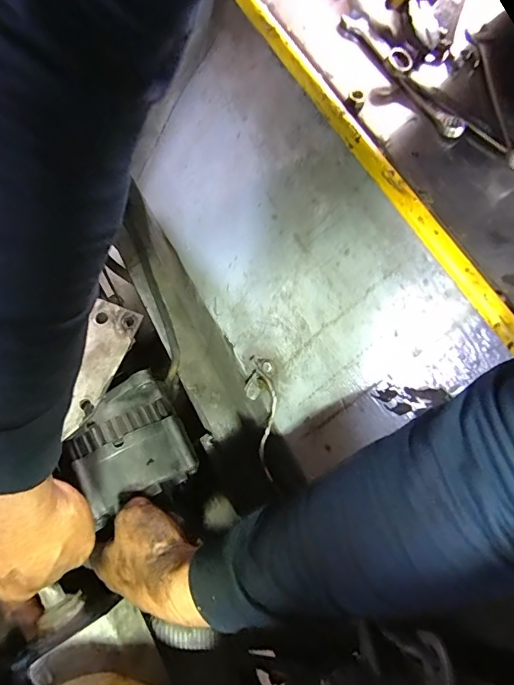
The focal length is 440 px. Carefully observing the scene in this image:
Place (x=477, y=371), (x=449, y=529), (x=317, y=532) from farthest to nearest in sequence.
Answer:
(x=477, y=371) → (x=317, y=532) → (x=449, y=529)

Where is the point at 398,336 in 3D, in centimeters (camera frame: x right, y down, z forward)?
(11.3, -0.4, 34.7)

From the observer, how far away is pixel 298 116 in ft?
1.25

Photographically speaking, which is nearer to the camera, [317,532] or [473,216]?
[317,532]

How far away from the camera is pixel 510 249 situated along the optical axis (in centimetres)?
30.6

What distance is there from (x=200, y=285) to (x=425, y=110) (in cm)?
26.0

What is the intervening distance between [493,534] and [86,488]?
331 mm

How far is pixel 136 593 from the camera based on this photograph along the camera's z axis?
0.33 m

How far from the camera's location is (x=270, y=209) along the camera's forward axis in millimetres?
403

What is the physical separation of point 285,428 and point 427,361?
0.15 metres

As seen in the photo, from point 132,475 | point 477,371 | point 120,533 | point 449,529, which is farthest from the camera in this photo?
point 132,475

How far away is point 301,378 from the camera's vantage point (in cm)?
40.3

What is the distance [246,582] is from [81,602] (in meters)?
0.17

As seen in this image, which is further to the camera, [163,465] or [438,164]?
[163,465]

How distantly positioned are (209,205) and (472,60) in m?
0.27

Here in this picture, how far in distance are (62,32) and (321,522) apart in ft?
0.89

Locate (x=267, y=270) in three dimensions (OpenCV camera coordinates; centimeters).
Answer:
(1.0, -6.8, 41.4)

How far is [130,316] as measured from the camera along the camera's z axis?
0.38 metres

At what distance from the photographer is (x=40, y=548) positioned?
27.2 centimetres

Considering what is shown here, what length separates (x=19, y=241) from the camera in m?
0.19

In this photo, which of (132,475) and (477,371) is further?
(132,475)

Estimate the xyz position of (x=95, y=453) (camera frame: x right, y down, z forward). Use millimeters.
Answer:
(-150, 103, 407)

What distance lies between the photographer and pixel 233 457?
1.765ft
